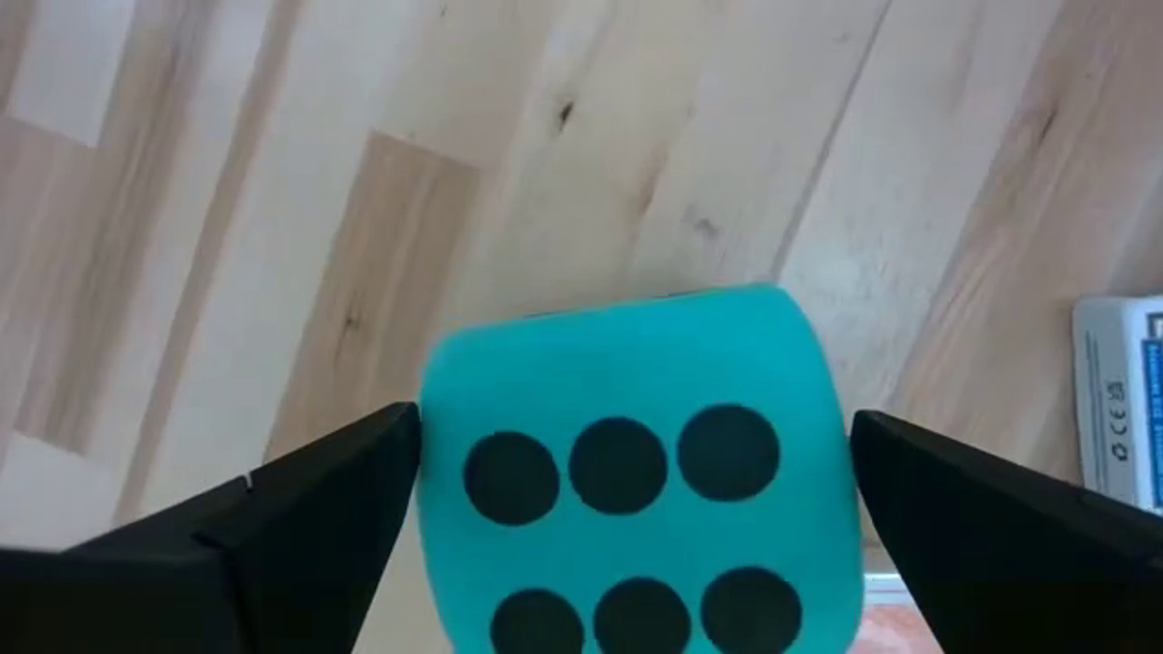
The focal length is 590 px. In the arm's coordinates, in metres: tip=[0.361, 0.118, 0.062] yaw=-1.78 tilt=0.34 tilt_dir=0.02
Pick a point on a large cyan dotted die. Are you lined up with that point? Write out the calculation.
Large cyan dotted die: at (640, 524)
Going straight down, the gripper lands at: (638, 430)
Gap right in the picture ≈ 0.000 m
Gap up in the picture ≈ -0.015 m
Picture right, in the arm's axes = (cos(yaw), sin(yaw)) = (cos(-1.78), sin(-1.78)) = (-0.208, -0.978)
Picture up, in the arm's axes = (-sin(yaw), cos(yaw)) = (0.978, -0.208)
Move = gap right × picture right + gap up × picture up = 0.000 × (-0.208, -0.978) + (-0.015) × (0.978, -0.208) = (-0.015, 0.003) m
New position = tip + move = (0.361, 0.118) + (-0.015, 0.003) = (0.346, 0.121) m
Length of the move = √((-0.015)² + 0.003²) = 0.015 m
Lined up (within 0.02 m)? 0.015 < 0.02, so yes
